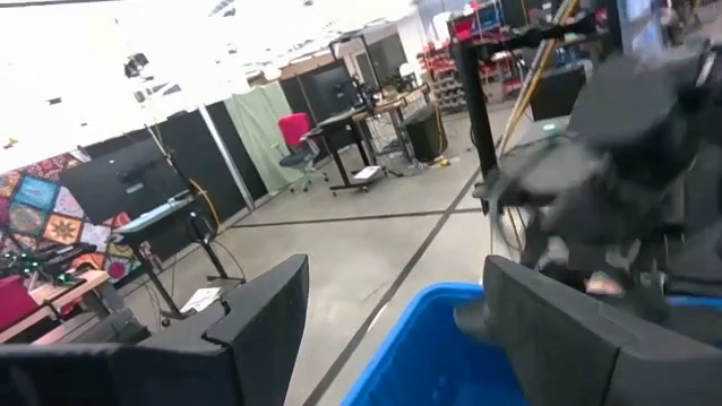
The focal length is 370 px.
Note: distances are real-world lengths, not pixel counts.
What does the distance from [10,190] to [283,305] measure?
496.7cm

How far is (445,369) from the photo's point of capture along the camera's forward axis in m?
0.601

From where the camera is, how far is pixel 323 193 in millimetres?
4927

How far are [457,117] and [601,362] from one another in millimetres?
5629

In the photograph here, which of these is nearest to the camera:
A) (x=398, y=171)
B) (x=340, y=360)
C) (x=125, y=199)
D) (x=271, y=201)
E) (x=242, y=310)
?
(x=242, y=310)

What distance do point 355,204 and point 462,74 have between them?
3259 mm

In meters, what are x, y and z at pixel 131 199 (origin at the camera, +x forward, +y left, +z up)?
(2.679, 1.679, 0.025)

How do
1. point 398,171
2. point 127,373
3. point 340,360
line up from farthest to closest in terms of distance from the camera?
1. point 398,171
2. point 340,360
3. point 127,373

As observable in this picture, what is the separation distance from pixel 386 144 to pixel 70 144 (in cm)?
372.8

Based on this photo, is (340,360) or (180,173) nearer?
(340,360)

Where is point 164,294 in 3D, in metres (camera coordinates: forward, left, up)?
(2.893, 1.557, -0.727)

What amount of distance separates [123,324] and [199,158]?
309.3cm

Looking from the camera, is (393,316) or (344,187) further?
(344,187)

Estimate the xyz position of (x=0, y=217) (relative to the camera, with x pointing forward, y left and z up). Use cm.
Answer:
(355.3, 349.8, -14.3)

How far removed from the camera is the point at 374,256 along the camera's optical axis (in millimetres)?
2938

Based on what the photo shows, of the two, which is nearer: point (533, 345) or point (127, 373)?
point (127, 373)

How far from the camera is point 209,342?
2.27 inches

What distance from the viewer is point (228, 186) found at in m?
5.177

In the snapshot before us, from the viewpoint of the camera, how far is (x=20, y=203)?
3.686 metres

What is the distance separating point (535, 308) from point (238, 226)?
5255 millimetres

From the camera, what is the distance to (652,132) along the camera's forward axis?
235mm

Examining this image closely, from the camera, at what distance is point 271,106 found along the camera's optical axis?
5.498 m

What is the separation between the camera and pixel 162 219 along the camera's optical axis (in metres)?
2.736
